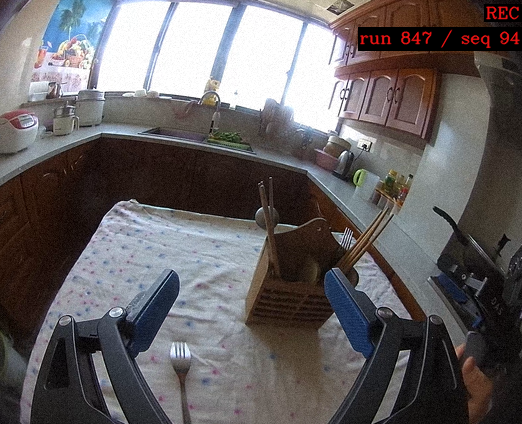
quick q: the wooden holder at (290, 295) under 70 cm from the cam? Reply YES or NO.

YES

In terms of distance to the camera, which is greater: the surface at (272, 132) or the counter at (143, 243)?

the surface at (272, 132)

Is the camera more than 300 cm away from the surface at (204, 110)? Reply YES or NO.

NO

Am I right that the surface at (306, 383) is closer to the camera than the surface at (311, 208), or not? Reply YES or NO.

YES

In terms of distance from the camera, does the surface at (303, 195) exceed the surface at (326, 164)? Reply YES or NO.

NO

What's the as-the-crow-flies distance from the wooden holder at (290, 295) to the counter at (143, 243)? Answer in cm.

~31.8 cm

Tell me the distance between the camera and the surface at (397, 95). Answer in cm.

~83.8 cm

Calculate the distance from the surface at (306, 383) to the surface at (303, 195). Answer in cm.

~114.9 cm

